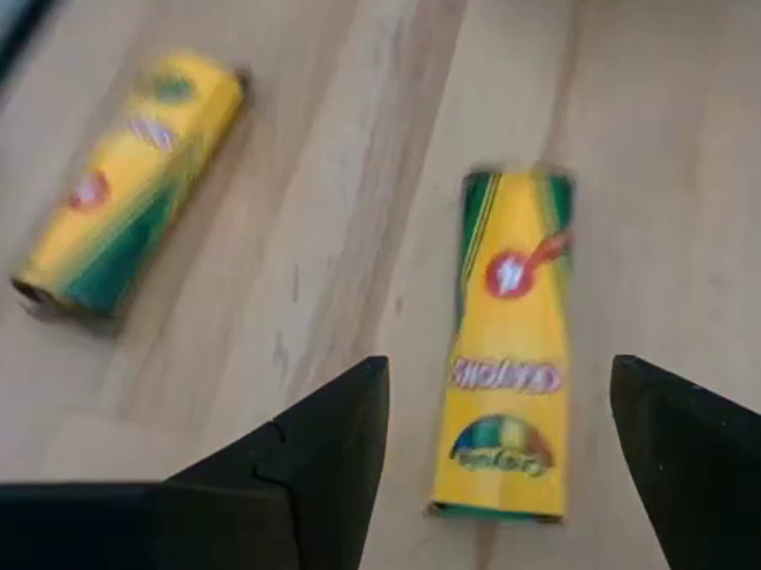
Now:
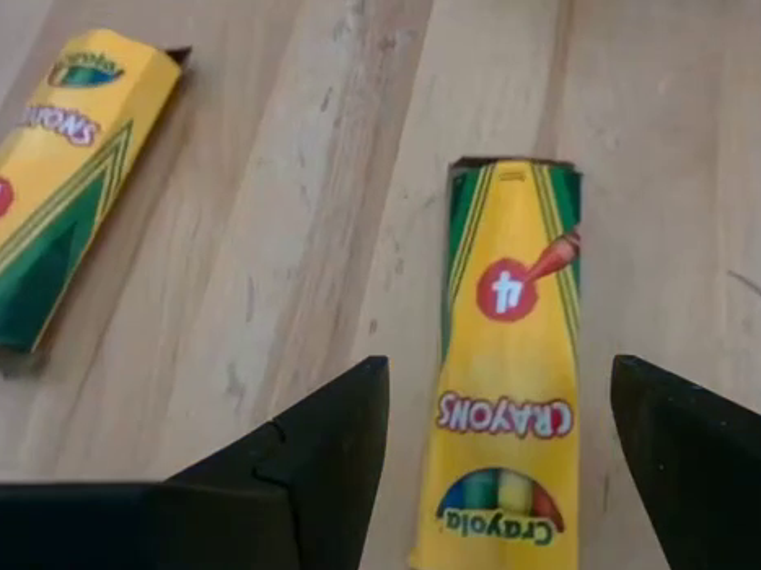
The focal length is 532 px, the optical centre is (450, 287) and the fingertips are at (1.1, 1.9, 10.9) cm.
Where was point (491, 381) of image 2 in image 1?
[495, 348]
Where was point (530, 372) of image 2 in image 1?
[528, 340]
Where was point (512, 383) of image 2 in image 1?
[513, 349]
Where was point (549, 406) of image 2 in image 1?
[544, 367]
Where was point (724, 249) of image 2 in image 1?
[697, 247]
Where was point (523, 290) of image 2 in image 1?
[523, 276]
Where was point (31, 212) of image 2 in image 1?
[120, 203]
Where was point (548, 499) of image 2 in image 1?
[541, 439]
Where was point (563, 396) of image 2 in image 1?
[555, 359]
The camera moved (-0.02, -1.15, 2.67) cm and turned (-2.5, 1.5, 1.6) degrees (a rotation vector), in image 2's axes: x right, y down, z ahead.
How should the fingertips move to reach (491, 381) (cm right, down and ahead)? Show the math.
Same point in image 1: (495, 348)
Lens distortion: small
With the camera's turn undone = (495, 348) rotated by (2.5, -1.5, -1.6) degrees = (482, 323)
Shift in y = 323 − 381 = -58 px
Pixels from centre = 323 − 287 = 36 px
Depth = (focal length × move down − pixels from centre × move ahead) / shift = (532 × (-1.15) − 36 × 2.67) / (-58) = (-611.8 − 96.12) / (-58) = -707.92 / (-58) = 12.2 cm
Right of the camera = (x − centre x) × depth / focal length = (491 − 450) × 12.2 / 532 = 0.9 cm
Down from the camera = (y − centre y) × depth / focal length = (381 − 287) × 12.2 / 532 = 2.2 cm
Offset = (right, down, depth) − fingertips = (0.9, 2.2, 12.2) − (1.1, 1.9, 10.9) = (-0.2, 0.3, 1.3) cm
Between the fingers? maybe
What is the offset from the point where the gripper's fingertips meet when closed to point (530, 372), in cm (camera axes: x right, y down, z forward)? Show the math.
Same point in image 1: (528, 340)
Lens distortion: small
With the camera's turn undone = (528, 340) rotated by (2.5, -1.5, -1.6) degrees = (515, 315)
Shift in y = 315 − 372 = -57 px
Pixels from centre = 315 − 287 = 28 px
Depth = (focal length × move down − pixels from centre × move ahead) / shift = (532 × (-1.15) − 28 × 2.67) / (-57) = (-611.8 − 74.76) / (-57) = -686.56 / (-57) = 12.0 cm
Right of the camera = (x − centre x) × depth / focal length = (530 − 450) × 12.0 / 532 = 1.8 cm
Down from the camera = (y − centre y) × depth / focal length = (372 − 287) × 12.0 / 532 = 1.9 cm
Offset = (right, down, depth) − fingertips = (1.8, 1.9, 12.0) − (1.1, 1.9, 10.9) = (0.7, 0.0, 1.1) cm
Between the fingers? maybe
